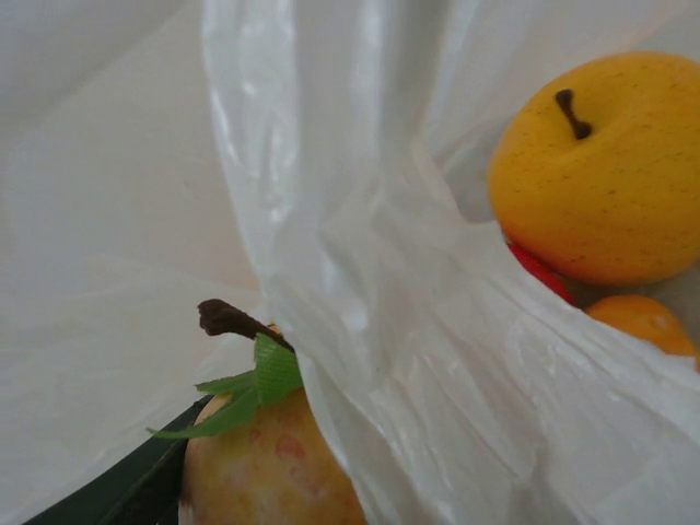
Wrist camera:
camera to the spot at pixel [219, 499] distance pls
[centimeters] Round it. Format: JSON -> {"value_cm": 6}
Please tell me whether the spot at pixel [199, 426] or the spot at pixel [553, 107] is farther from the camera. Format: JSON -> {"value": "spot at pixel [553, 107]"}
Is the spot at pixel [597, 266] at a shallower depth than the spot at pixel [592, 450]? Format: JSON -> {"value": false}
